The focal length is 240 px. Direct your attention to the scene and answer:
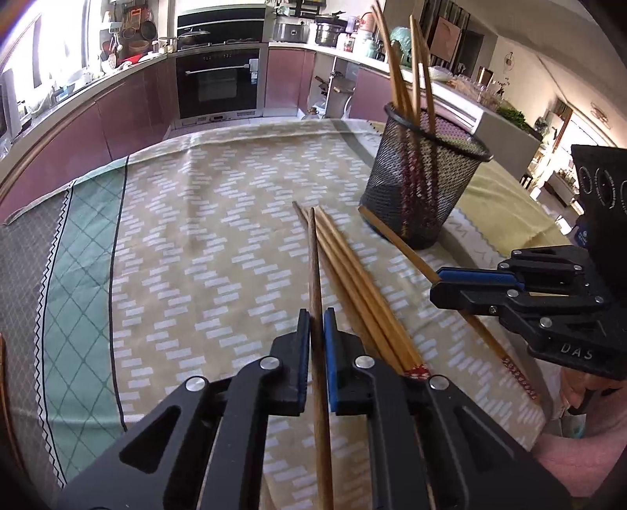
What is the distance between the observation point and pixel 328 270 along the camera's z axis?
165 millimetres

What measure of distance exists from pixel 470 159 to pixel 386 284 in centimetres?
10.5

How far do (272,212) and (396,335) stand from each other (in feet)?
0.440

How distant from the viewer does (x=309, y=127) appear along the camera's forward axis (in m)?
0.289

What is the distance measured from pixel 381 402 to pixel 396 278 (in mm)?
123

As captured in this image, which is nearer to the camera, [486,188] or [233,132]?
[233,132]

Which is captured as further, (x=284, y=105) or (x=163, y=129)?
(x=284, y=105)

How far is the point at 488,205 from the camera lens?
0.271 m

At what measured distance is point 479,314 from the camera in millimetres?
107

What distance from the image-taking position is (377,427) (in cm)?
5.2

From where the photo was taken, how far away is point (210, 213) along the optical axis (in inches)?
7.32

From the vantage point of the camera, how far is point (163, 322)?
124mm

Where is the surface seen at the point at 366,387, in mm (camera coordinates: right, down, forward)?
(17, 45, 71)

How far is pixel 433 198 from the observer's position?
0.515ft

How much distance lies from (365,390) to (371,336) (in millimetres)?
70

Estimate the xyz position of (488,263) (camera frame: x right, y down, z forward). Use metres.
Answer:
(0.173, 0.009, 0.195)

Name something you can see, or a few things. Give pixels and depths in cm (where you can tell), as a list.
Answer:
- oven [217, 79]: 161.0 cm
- dark brown chopstick [313, 266]: 15.4 cm
- black mesh holder [422, 173]

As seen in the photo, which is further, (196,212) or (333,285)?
(196,212)
